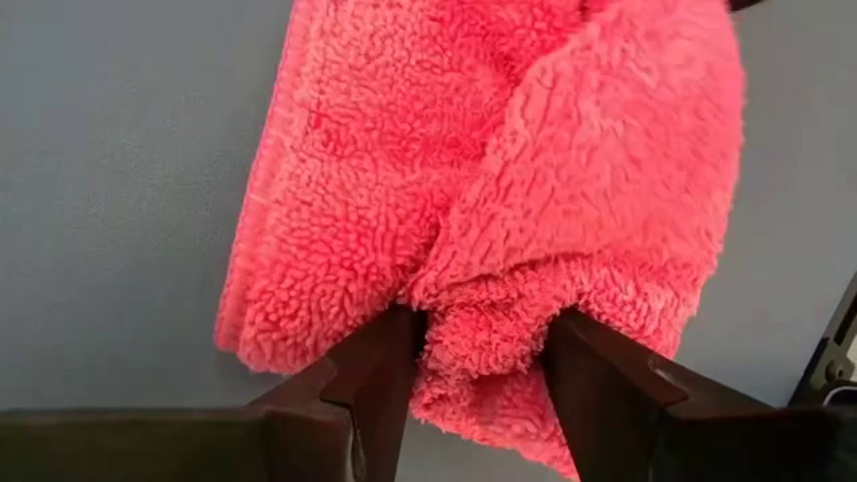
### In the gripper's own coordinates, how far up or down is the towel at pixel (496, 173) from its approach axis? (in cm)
4 cm up

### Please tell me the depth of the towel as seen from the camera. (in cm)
9 cm

